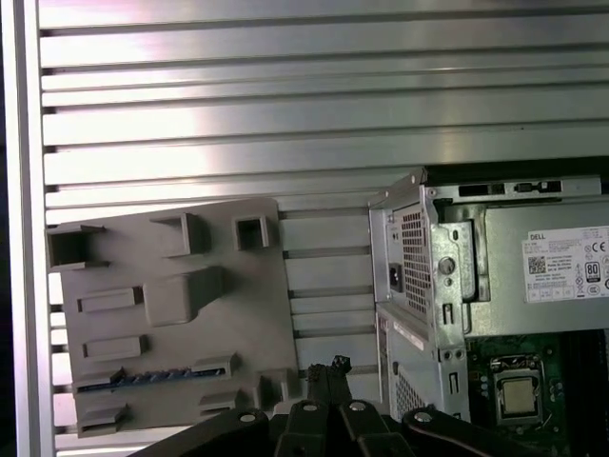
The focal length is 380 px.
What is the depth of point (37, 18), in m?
0.38
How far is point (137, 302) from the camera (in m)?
0.36
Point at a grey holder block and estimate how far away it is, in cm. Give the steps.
Position in the image: (174, 299)
Edges: (179, 274), (190, 320)
Span in pixels = sqrt((190 - 179)^2 + (320 - 274)^2) = 47 px
Real span ≈ 2.9 cm
Depth = focal length * real span / span in pixels = 380 * 2.9 / 47 = 23.4 cm
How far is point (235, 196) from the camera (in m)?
0.38
